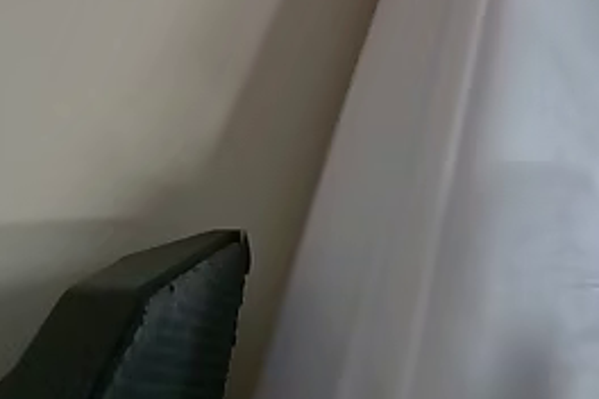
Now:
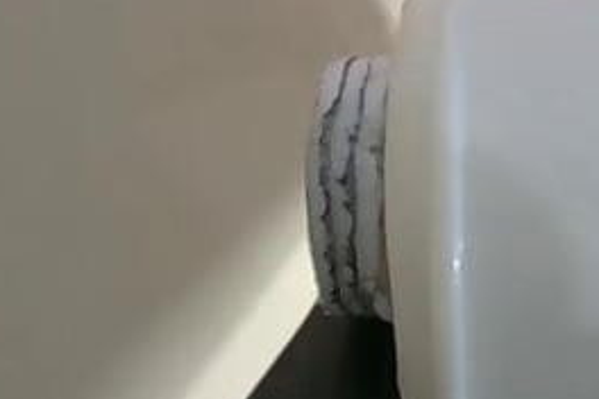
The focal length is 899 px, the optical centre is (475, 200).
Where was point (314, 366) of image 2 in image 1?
on the gripper
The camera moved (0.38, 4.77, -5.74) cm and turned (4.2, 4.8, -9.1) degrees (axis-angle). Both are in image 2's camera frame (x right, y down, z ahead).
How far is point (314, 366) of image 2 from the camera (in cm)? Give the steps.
Same point in image 1: it moves with the camera, so can't triangulate
Estimated depth ≈ 7.0 cm
